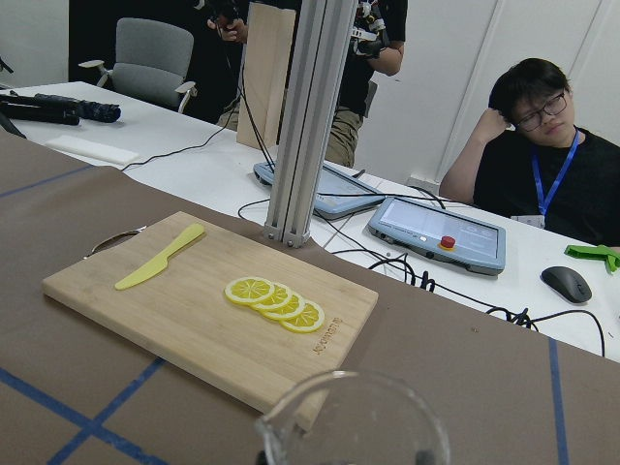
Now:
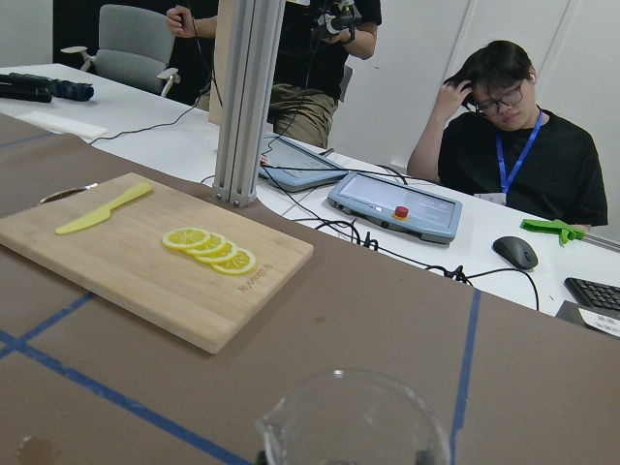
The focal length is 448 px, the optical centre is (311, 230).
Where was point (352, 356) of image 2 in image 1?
[441, 428]
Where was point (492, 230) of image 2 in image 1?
[538, 258]
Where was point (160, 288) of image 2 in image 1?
[233, 352]
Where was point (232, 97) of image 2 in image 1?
[292, 136]
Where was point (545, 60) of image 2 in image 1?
[571, 73]
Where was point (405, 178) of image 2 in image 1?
[442, 202]
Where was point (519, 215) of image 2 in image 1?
[563, 240]
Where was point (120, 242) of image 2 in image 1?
[183, 297]
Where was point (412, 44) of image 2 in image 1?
[433, 56]
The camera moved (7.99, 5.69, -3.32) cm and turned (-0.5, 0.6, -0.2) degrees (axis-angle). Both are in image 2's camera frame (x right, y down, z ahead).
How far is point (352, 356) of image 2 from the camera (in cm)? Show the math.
Same point in image 1: (441, 428)
Lens distortion: small
Without the rotation = (441, 428) rotated by (0.5, -0.6, 0.2) degrees = (435, 423)
Parallax in x = 435 − 352 = 83 px
Pixels from centre = 435 − 311 = 124 px
Depth = (focal length × move right − pixels from centre × move ahead) / parallax = (448 × 7.99 − 124 × (-3.32)) / 83 = (3579.52 − (-411.68)) / 83 = 3991.2 / 83 = 48.1 cm
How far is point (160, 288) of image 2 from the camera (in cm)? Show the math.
Same point in image 1: (233, 352)
Lens distortion: small
Without the rotation = (233, 352) rotated by (0.5, -0.6, 0.2) degrees = (228, 348)
Parallax in x = 228 − 160 = 68 px
Pixels from centre = 228 − 311 = -83 px
Depth = (focal length × move right − pixels from centre × move ahead) / parallax = (448 × 7.99 − (-83) × (-3.32)) / 68 = (3579.52 − 275.56) / 68 = 3303.96 / 68 = 48.6 cm
